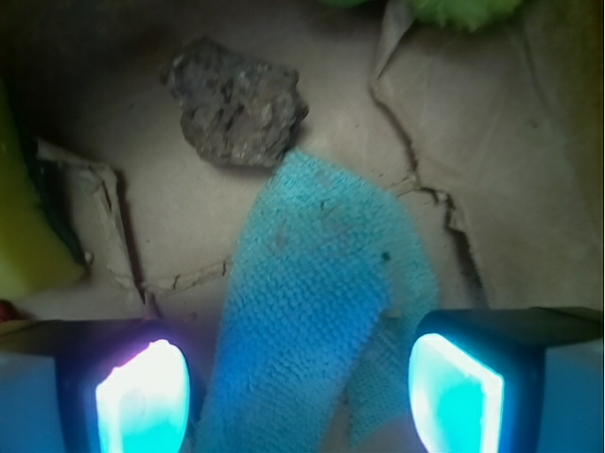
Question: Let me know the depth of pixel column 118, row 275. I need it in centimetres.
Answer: 10 centimetres.

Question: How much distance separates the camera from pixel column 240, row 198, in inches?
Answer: 4 inches.

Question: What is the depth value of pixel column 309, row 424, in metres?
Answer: 0.08 metres.

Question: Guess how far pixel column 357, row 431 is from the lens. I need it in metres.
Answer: 0.10 metres.

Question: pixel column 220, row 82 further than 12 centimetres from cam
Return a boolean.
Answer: False

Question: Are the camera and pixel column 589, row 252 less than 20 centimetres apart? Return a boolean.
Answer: True

